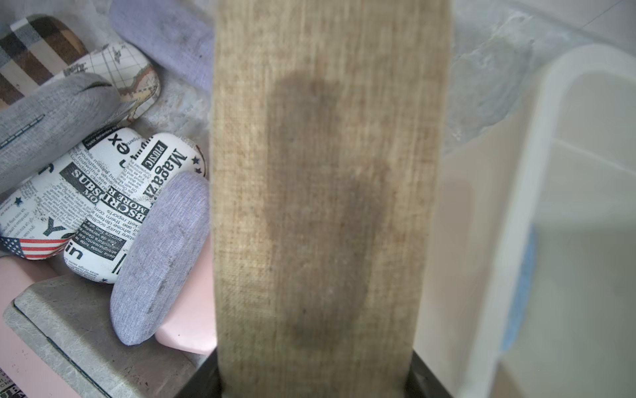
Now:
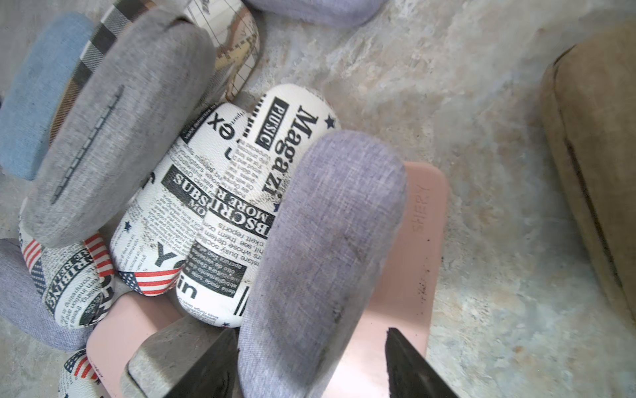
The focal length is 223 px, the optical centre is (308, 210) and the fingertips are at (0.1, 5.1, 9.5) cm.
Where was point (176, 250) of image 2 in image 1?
[66, 225]
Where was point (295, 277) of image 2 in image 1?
[152, 244]
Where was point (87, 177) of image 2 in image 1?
out of view
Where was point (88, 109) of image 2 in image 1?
[10, 123]
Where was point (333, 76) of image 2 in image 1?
[210, 126]
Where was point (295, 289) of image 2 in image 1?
[152, 250]
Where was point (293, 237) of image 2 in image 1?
[155, 223]
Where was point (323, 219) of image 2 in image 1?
[171, 216]
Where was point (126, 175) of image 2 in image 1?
[31, 166]
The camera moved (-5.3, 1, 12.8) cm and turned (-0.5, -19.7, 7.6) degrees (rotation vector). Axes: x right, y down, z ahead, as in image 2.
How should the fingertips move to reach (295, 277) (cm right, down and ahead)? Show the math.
Same point in image 1: (152, 244)
Lens distortion: small
With the camera's turn undone = (152, 244) rotated by (0.5, 19.7, -7.6) degrees = (252, 250)
Disparity in x = 252 - 295 = -43 px
Pixels from centre = 252 - 308 = -56 px
Depth = (focal length * move right - pixels from centre * move ahead) / disparity = (223 * (-5.3) - (-56) * 12.8) / (-43) = (-1181.9 - (-716.8)) / (-43) = -465.1 / (-43) = 10.8 cm
Right of the camera: about -0.6 cm
Down from the camera: about 3.0 cm
From the fingertips = (right, down, depth) - fingertips = (-0.6, 3.0, 10.8) - (0.1, 5.1, 9.5) = (-0.7, -2.1, 1.3) cm
Between the fingers? no
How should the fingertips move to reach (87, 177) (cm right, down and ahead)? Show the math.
Same point in image 1: out of view, so can't triangulate
Depth: about 13.1 cm
Right of the camera = (x - centre x) * depth / focal length = (87 - 308) * 13.1 / 223 = -13.0 cm
Down from the camera = (y - centre y) * depth / focal length = (177 - 210) * 13.1 / 223 = -1.9 cm
From the fingertips = (right, down, depth) - fingertips = (-13.0, -1.9, 13.1) - (0.1, 5.1, 9.5) = (-13.1, -7.0, 3.6) cm
Between the fingers? no
